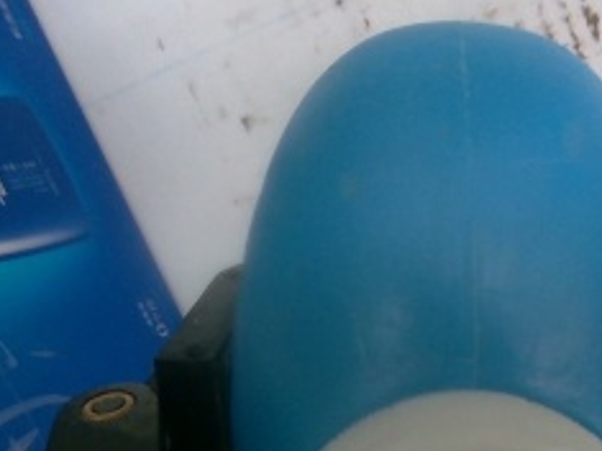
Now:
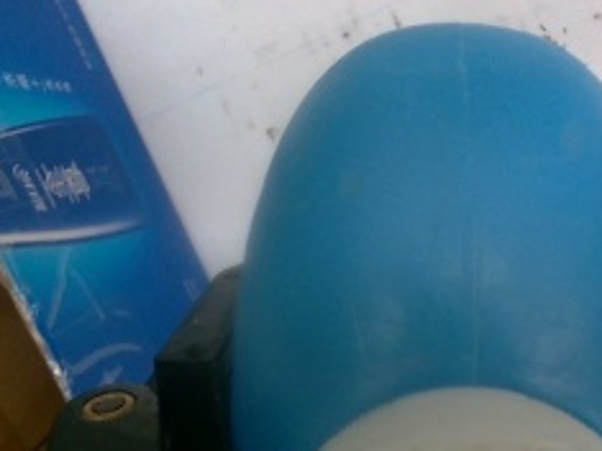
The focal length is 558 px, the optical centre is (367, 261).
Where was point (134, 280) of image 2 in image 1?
[66, 308]
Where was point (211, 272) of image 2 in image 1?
[175, 289]
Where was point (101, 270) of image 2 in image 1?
[16, 299]
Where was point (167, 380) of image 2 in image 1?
on the gripper
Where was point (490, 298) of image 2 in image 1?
moved
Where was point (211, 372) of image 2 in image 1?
on the gripper
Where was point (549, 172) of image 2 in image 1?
moved
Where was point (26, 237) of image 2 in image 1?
out of view
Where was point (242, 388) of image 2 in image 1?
on the gripper
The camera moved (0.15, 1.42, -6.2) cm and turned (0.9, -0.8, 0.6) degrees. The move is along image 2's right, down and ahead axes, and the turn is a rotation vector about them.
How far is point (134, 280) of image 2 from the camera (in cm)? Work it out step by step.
Same point in image 1: (66, 308)
Lens distortion: small
With the camera's turn undone = (66, 308) rotated by (-0.9, 0.8, -0.6) degrees = (76, 320)
Shift in x = 76 - 134 = -58 px
Pixels from centre = 76 - 367 = -291 px
Depth = (focal length * move right - pixels from centre * move ahead) / shift = (558 * 0.15 - (-291) * (-6.2)) / (-58) = (83.7 - 1804.2) / (-58) = -1720.5 / (-58) = 29.7 cm
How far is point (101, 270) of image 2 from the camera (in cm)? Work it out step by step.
Same point in image 1: (16, 299)
Lens distortion: small
With the camera's turn undone = (16, 299) rotated by (-0.9, 0.8, -0.6) degrees = (27, 311)
Shift in x = 27 - 101 = -74 px
Pixels from centre = 27 - 367 = -340 px
Depth = (focal length * move right - pixels from centre * move ahead) / shift = (558 * 0.15 - (-340) * (-6.2)) / (-74) = (83.7 - 2108) / (-74) = -2024.3 / (-74) = 27.4 cm
